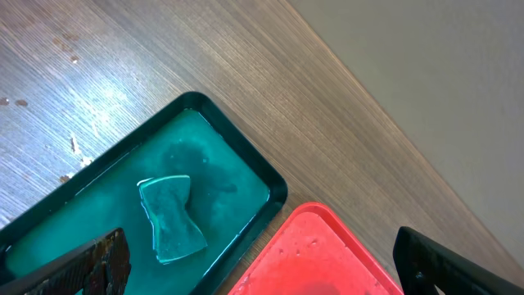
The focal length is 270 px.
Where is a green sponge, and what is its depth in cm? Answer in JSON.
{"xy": [178, 240], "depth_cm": 29.0}
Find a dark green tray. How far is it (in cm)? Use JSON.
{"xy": [235, 181], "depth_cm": 36.1}
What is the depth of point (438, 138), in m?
0.487
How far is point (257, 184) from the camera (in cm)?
37.2
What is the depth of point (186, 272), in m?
0.310
